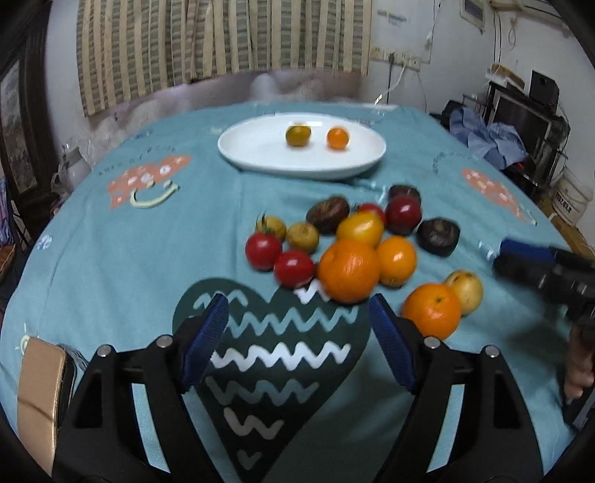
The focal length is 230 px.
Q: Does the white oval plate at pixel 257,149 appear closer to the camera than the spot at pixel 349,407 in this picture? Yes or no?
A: No.
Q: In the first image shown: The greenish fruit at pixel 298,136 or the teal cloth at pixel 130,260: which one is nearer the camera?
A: The teal cloth sits closer.
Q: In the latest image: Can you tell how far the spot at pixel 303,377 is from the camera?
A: Roughly 11.8cm from the viewpoint.
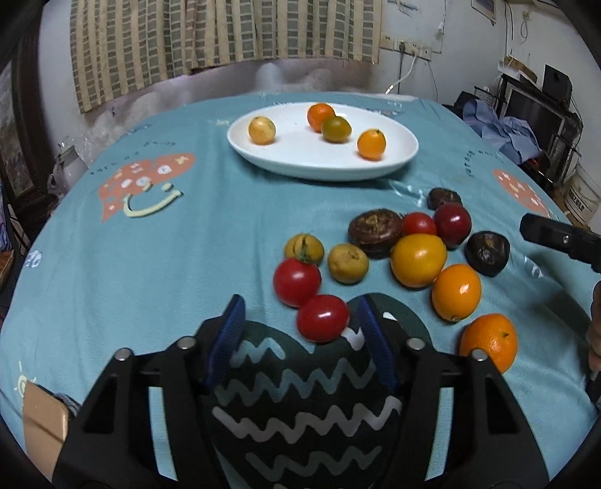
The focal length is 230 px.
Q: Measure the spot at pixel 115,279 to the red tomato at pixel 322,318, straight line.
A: Estimated: 16.8cm.
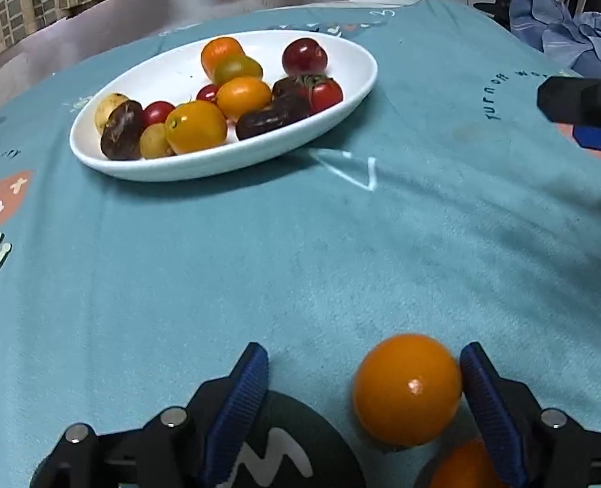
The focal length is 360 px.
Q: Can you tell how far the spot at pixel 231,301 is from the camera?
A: Looks like 15.4cm.
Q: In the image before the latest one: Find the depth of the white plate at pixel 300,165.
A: Approximately 20.2cm.
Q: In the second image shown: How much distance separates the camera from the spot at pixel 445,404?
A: 8.6cm.
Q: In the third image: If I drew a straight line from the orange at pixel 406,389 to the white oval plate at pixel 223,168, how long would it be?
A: 14.8cm
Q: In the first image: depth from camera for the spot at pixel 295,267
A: Its depth is about 16.1cm.
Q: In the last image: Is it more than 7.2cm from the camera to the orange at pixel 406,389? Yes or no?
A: Yes.
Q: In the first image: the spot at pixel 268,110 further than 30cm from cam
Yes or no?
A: Yes.
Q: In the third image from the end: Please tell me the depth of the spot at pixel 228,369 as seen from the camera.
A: I'd say 12.1cm.
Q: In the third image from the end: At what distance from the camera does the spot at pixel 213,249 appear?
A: It's about 19.4cm away.
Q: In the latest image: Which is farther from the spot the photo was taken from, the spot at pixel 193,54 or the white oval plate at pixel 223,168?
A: Probably the spot at pixel 193,54.
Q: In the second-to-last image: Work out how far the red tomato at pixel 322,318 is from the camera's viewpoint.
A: I'd estimate 11.6cm.
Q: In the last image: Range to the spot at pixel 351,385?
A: About 12.4cm from the camera.
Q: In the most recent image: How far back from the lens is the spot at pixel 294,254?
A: 16.7cm from the camera.
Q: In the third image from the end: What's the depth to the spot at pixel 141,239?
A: Close to 19.7cm.
